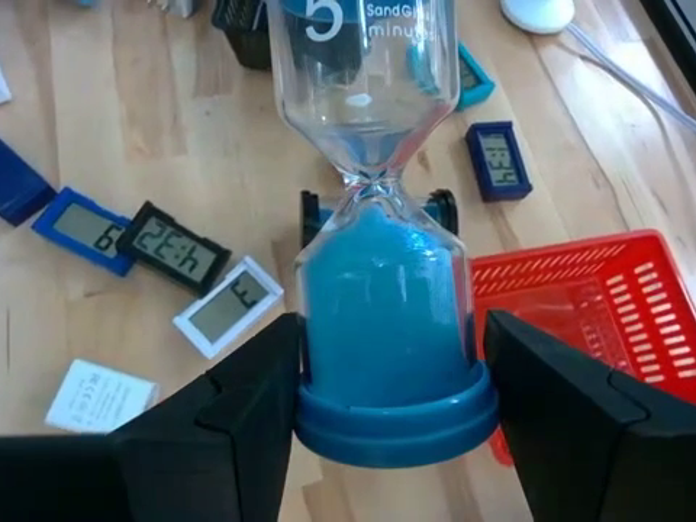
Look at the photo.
<question>At what distance from the camera does the point at (283, 408) appear, in metres?</question>
<answer>0.084</answer>
<question>Report the depth value at the point at (173, 102). [metres]</question>
<answer>0.355</answer>
<question>In terms of distance to the camera, which is greater: the point at (524, 216) or the point at (347, 428)?</question>
<answer>point at (524, 216)</answer>
<question>Where along the depth axis is the point at (174, 273), counting from the camera, in metres?</question>
<answer>0.293</answer>
<question>Distance of the point at (660, 331) from the lens, in metres?</question>
<answer>0.301</answer>
<question>What distance is the point at (296, 145) from the camera at, in metres?</question>
<answer>0.354</answer>
